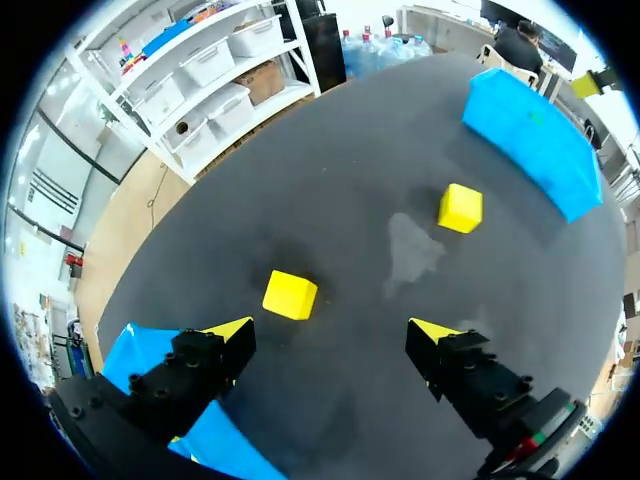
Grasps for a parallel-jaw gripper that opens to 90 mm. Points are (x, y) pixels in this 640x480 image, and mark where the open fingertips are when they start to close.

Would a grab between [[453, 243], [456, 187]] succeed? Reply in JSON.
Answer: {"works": true}

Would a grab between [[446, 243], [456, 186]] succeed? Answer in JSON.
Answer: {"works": true}

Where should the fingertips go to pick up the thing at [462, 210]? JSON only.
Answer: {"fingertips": [[430, 205], [481, 222]]}

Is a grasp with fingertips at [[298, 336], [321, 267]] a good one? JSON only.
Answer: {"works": true}

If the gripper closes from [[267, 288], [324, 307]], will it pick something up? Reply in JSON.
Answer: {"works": true}

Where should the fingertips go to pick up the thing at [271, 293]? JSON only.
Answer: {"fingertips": [[287, 322], [302, 272]]}

